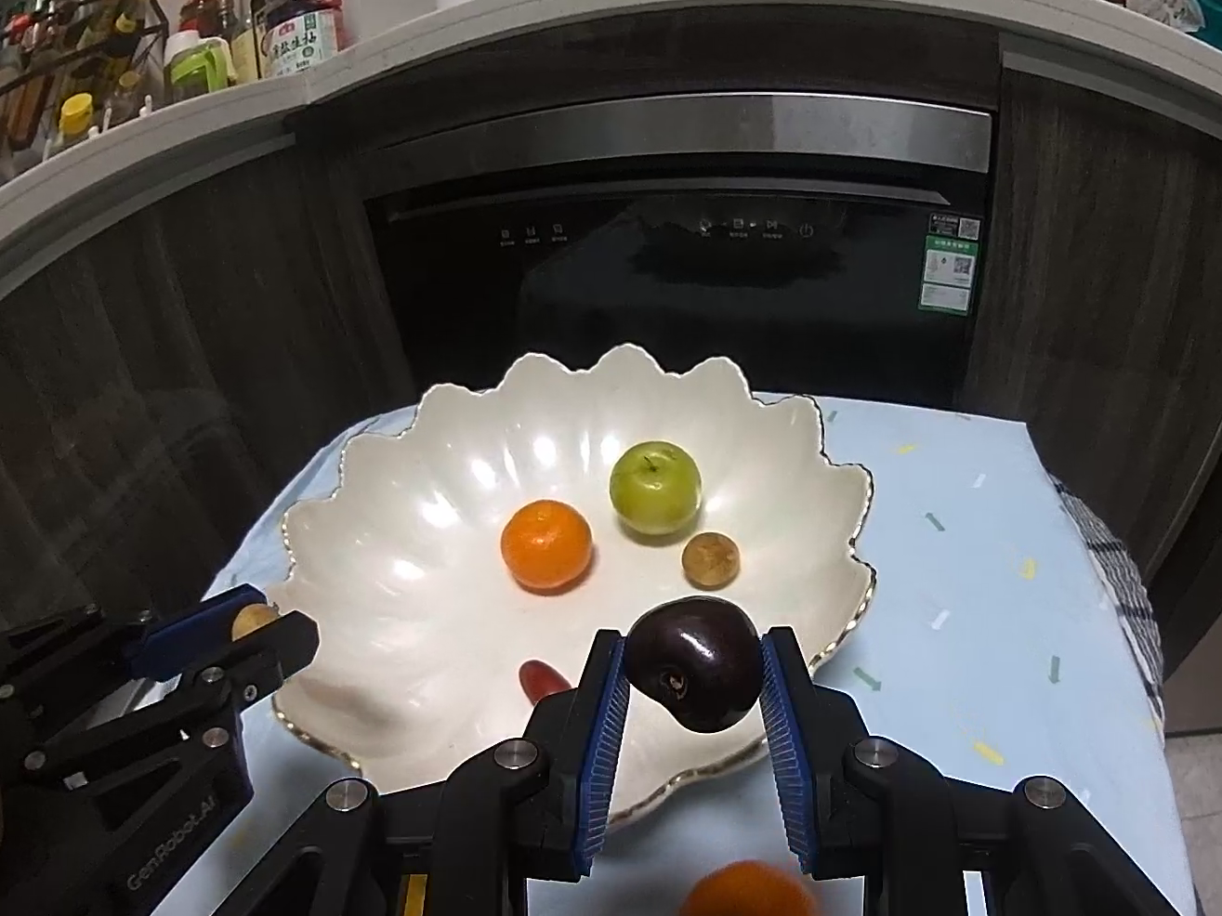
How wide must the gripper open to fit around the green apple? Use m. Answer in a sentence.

Side to side, the width of the green apple is about 0.047 m.

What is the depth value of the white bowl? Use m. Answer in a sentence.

The range from the camera to the white bowl is 0.264 m.

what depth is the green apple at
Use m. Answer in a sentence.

From the viewpoint of this photo, the green apple is 0.282 m away.

